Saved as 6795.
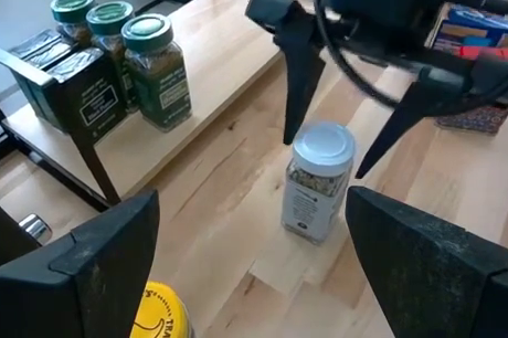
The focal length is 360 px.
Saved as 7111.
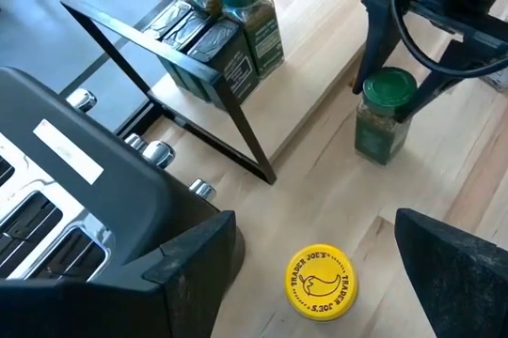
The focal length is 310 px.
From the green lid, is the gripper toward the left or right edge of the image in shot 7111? left
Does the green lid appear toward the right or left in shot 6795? left
